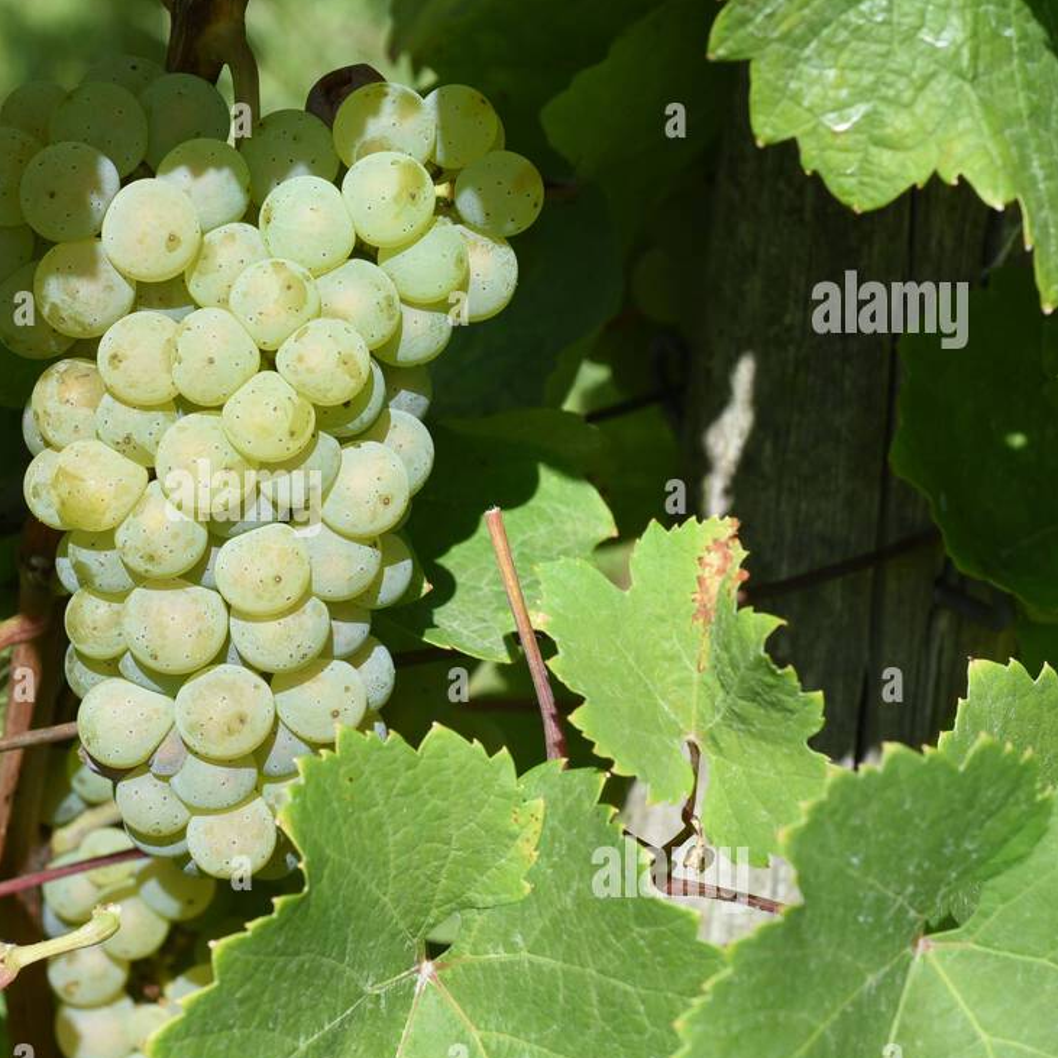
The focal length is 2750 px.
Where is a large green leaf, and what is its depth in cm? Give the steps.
Location: (458, 1010)
Edge pixels: (154, 1044), (678, 909)
Apparent span = sqrt((678 - 154)^2 + (1044 - 909)^2) = 541 px
Real span: about 8.7 cm
Depth = focal length * real span / apparent span = 2750 * 8.7 / 541 = 44.2 cm
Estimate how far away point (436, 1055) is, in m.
0.445
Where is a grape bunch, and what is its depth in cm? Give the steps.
Location: (229, 403)
Edge pixels: (206, 872), (240, 115)
Apparent span = sqrt((240 - 206)^2 + (872 - 115)^2) = 758 px
Real span: about 12.5 cm
Depth = focal length * real span / apparent span = 2750 * 12.5 / 758 = 45.3 cm
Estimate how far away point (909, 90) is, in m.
0.434
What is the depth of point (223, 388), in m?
0.446
